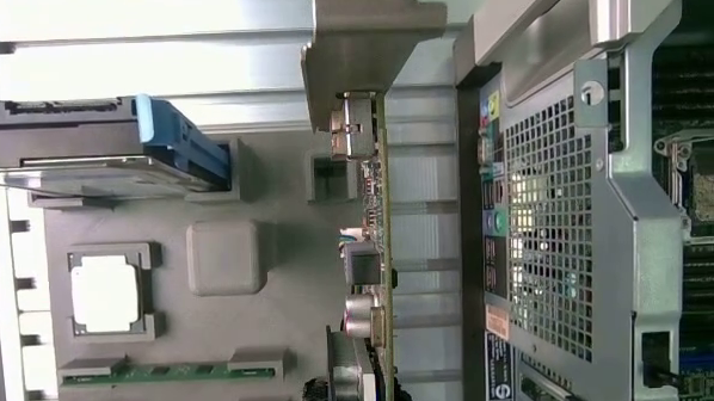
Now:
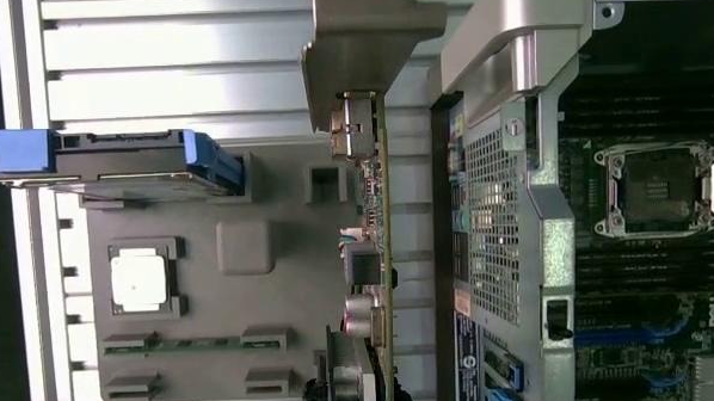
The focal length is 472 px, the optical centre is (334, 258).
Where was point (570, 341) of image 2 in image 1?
[673, 390]
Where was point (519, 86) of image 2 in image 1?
[601, 37]
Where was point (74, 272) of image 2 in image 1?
[31, 284]
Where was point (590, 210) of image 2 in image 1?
hidden
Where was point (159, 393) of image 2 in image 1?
out of view
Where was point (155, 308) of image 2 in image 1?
[125, 328]
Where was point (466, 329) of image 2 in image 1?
[498, 353]
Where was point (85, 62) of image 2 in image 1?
[42, 32]
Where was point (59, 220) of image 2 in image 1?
[11, 221]
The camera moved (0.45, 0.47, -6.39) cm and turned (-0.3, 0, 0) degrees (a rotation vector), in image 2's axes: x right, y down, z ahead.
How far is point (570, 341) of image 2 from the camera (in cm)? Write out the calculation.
Match in image 1: (673, 390)
Lens distortion: small
Corrected for the turn = (673, 390) rotated by (0.3, 0, 0) degrees = (673, 387)
Parallax in x = 673 - 570 = 103 px
Pixels from centre = 673 - 334 = 339 px
Depth = (focal length * move right - pixels from centre * move ahead) / parallax = (472 * 0.45 - 339 * (-6.39)) / 103 = (212.4 - (-2166.21)) / 103 = 2378.61 / 103 = 23.1 cm
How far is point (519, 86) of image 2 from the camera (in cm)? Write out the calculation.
Match in image 1: (601, 37)
Lens distortion: small
Corrected for the turn = (601, 37) rotated by (0.3, 0, 0) degrees = (602, 34)
Parallax in x = 602 - 519 = 83 px
Pixels from centre = 602 - 334 = 268 px
Depth = (focal length * move right - pixels from centre * move ahead) / parallax = (472 * 0.45 - 268 * (-6.39)) / 83 = (212.4 - (-1712.52)) / 83 = 1924.92 / 83 = 23.2 cm
